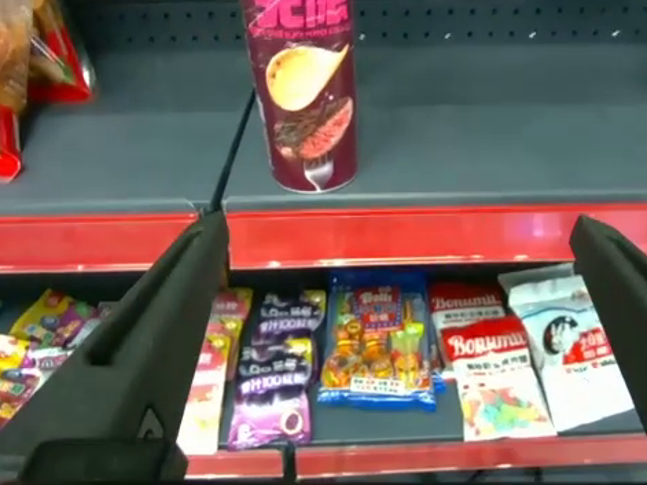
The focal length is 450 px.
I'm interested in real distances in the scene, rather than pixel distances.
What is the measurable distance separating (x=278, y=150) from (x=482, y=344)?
18.13 inches

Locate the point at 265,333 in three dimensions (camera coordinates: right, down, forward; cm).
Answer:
(-8.3, 13.6, 68.1)

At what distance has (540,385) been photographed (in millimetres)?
601

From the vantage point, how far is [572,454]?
574mm

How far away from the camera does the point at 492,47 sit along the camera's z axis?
0.502 metres

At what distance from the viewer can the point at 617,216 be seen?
29.1 cm

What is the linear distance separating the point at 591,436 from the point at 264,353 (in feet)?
1.526

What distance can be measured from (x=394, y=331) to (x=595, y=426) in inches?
11.80

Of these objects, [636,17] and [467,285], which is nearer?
[636,17]

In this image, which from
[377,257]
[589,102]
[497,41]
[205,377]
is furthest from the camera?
[205,377]

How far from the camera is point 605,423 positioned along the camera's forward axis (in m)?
0.569

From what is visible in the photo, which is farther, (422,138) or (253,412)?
(253,412)

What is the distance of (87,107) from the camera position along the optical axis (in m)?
0.437

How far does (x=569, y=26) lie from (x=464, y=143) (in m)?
0.272

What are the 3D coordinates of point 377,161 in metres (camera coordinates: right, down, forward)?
(0.041, -0.061, 0.337)

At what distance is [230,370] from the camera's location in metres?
0.646

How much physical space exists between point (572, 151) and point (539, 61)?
0.185 metres

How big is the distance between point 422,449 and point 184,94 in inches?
19.95

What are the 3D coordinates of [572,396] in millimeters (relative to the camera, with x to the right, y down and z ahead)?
(343, 212, 581)

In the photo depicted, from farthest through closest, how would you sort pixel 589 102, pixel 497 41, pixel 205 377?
pixel 205 377 > pixel 497 41 > pixel 589 102

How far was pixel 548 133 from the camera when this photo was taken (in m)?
0.357

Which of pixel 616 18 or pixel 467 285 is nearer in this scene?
pixel 616 18

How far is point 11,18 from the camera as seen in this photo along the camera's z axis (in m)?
0.390
